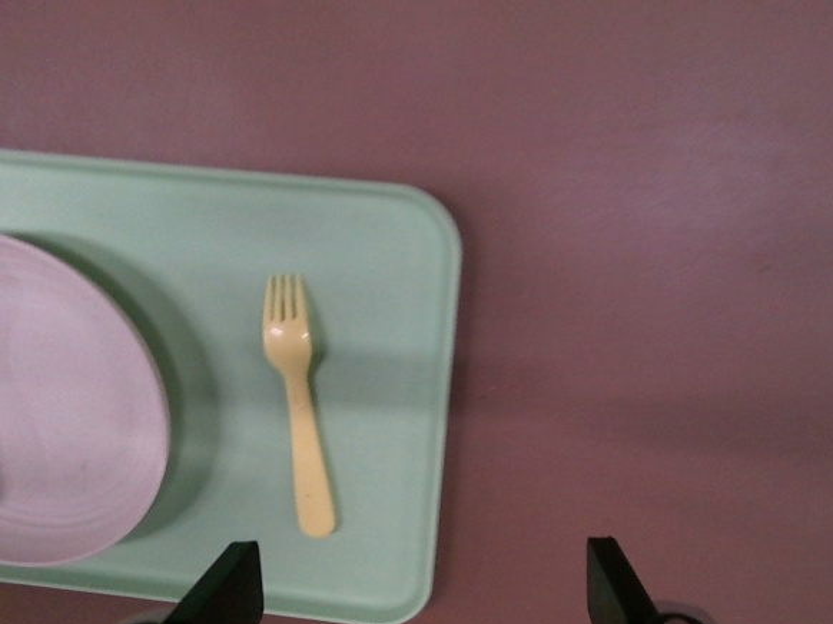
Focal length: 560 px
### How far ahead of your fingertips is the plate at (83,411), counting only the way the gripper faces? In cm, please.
16.5 cm

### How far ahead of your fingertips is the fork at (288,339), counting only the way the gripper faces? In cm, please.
14.8 cm

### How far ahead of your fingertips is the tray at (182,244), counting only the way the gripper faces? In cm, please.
14.8 cm

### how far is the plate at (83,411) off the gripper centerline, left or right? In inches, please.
Left by 8.3 in

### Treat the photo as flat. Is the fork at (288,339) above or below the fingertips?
Above

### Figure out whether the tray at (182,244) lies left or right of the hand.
Left

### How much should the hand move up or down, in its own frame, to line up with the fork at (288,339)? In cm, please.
Up by 4.6 cm

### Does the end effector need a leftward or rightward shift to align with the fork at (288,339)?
Left

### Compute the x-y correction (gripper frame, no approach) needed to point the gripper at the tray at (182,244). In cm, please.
Left by 13.9 cm, up by 9.9 cm

